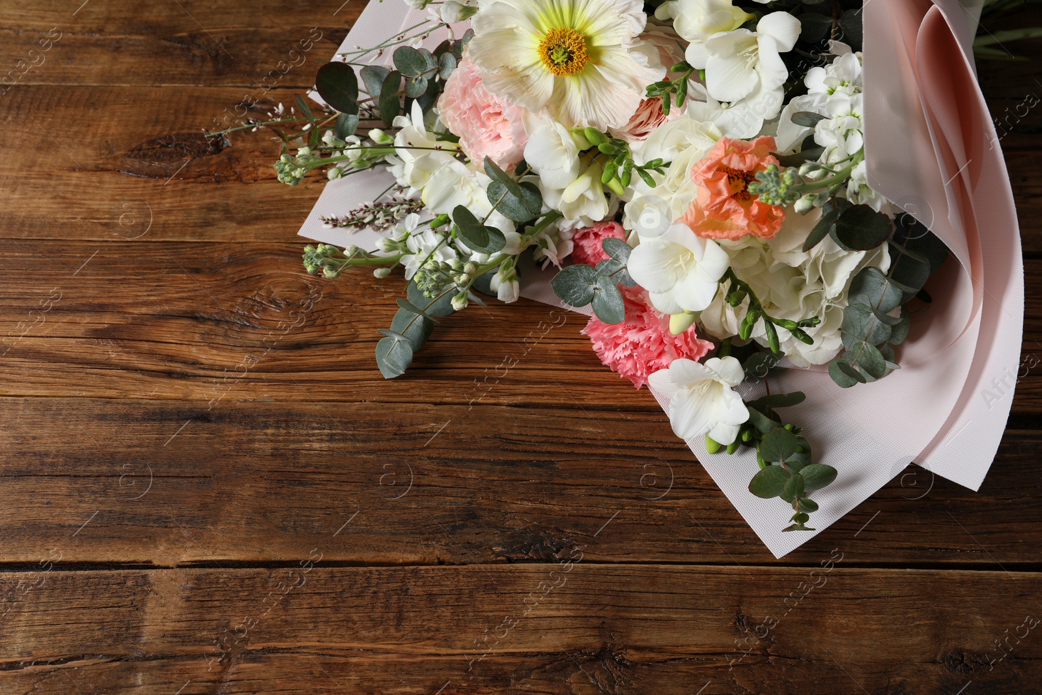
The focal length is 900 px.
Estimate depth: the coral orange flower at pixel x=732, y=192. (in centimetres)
The camera is 39.8 cm from the coral orange flower at pixel x=732, y=192.
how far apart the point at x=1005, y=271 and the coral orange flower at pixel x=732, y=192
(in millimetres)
Somewhere around 131 mm.
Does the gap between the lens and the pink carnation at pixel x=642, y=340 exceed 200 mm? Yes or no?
yes
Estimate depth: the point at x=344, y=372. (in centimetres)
Depth: 54.4 cm.
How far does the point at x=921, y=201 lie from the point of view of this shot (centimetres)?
Roughly 38.7 cm.
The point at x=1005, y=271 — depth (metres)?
I'd estimate 0.410 m.
